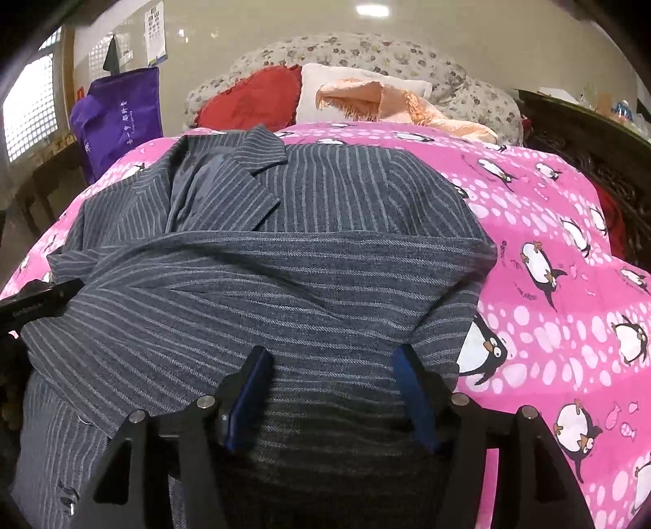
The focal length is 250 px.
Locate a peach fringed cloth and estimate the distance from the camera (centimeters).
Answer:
(391,102), 46.4 centimeters

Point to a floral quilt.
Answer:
[366, 53]

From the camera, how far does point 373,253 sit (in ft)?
0.395

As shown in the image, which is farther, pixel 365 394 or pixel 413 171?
pixel 413 171

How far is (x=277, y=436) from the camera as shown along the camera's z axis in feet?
0.288

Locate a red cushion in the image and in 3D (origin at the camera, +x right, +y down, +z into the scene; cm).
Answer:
[252,98], at (-23.9, -60.4, 60.5)

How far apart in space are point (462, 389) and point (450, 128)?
56.4cm

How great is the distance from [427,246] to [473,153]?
0.783 feet

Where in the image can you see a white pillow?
(326,86)

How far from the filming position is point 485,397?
0.105m

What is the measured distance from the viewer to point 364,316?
0.397 ft

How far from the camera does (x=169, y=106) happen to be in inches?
29.51

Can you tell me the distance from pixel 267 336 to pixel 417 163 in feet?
0.516

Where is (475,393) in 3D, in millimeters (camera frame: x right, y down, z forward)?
(77, 55, 107)

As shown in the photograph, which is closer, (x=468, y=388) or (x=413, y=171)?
(x=468, y=388)

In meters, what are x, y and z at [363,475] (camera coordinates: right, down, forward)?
(0.013, 0.072, 0.076)

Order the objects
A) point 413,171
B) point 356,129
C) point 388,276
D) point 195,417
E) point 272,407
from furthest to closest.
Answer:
point 356,129 → point 413,171 → point 388,276 → point 272,407 → point 195,417

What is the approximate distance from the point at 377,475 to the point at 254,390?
2.33 inches

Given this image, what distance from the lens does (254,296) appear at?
132mm

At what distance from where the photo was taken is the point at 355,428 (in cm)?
9.4

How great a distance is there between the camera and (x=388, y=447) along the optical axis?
87mm
